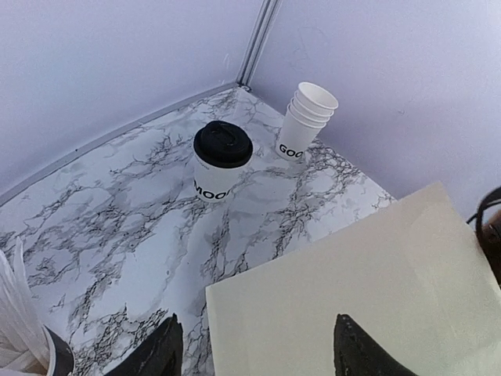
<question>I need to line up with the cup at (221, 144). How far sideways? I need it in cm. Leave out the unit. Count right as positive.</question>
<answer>-4.9</answer>
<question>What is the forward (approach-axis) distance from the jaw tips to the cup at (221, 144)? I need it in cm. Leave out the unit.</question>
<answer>30.3</answer>
